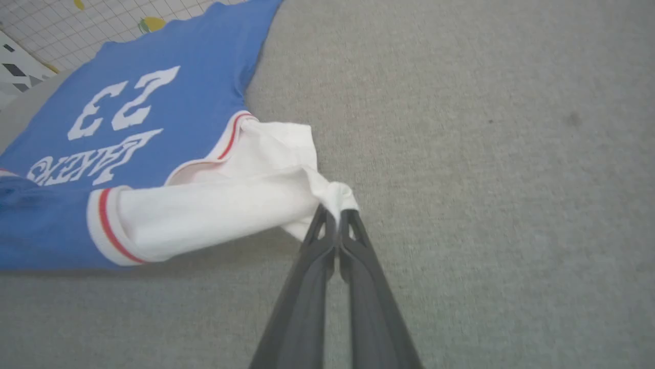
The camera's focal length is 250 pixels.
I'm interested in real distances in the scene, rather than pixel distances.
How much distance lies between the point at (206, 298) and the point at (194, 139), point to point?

That's roughly 117 mm.

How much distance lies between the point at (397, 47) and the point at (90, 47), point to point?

That's roughly 1094 mm.

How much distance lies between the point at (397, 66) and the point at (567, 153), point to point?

That's roughly 118 mm.

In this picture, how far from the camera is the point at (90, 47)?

Approximately 794 mm.

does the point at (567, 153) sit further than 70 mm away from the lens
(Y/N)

Y.

